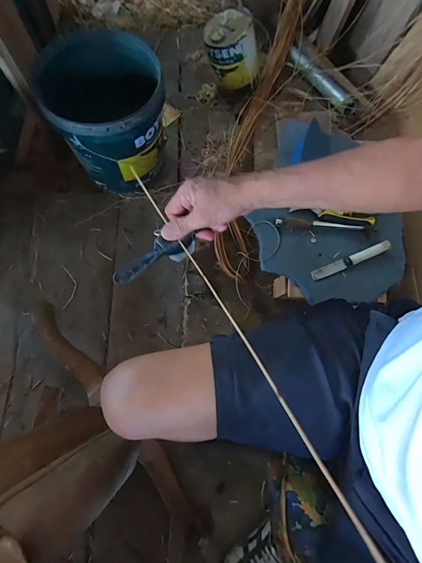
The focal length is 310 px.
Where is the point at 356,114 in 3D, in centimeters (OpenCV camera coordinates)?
(46.4, -53.0, 99.5)

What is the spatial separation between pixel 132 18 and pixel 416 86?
4.190 ft

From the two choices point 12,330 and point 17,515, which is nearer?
point 17,515

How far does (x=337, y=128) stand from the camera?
1.034 meters

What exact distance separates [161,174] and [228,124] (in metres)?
0.297

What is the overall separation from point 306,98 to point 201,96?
37.2 cm

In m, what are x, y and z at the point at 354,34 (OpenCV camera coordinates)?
(0.496, -0.856, 1.081)

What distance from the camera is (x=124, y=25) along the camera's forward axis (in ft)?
4.553

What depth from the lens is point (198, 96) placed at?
44.73 inches

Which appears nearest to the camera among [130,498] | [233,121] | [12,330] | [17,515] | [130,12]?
[17,515]

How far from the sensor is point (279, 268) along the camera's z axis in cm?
73.1

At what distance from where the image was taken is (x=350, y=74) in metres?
1.077

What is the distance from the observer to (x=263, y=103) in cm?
104.0

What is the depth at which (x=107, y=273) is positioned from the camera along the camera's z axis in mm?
888

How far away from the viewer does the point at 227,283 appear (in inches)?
35.63

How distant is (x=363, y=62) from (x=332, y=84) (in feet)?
0.363

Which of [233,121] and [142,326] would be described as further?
[233,121]

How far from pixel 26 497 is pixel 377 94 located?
4.042 feet

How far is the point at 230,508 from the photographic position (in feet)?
2.501

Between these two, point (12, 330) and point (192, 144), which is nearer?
point (12, 330)

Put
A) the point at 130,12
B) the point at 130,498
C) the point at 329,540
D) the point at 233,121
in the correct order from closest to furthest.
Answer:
the point at 329,540 < the point at 130,498 < the point at 233,121 < the point at 130,12

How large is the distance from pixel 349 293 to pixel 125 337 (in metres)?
0.580

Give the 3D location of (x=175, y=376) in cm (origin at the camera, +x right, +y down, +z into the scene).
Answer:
(-4.3, 11.6, 38.2)
